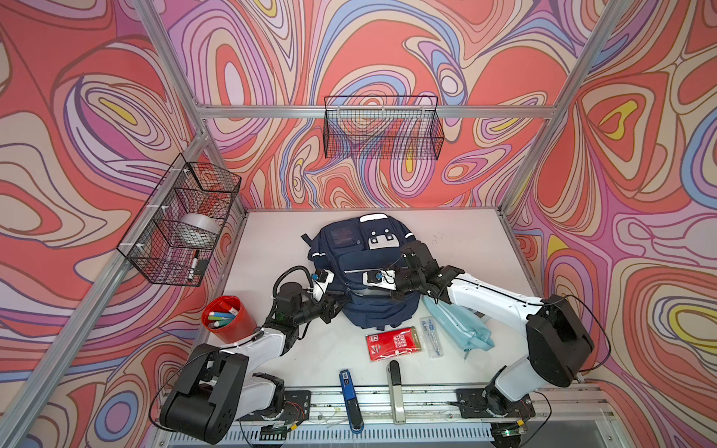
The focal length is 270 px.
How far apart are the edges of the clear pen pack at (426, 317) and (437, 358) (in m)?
0.124
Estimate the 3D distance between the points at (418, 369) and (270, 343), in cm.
46.4
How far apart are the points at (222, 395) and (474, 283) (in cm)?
50.2
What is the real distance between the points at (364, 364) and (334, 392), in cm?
11.4
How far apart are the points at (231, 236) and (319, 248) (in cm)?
44.0
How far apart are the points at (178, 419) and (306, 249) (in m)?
0.727
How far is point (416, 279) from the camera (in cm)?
70.7
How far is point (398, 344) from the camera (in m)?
0.850
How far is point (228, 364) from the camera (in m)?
0.443
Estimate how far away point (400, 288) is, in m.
0.736
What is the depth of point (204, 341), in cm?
87.4
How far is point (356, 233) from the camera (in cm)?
104.1
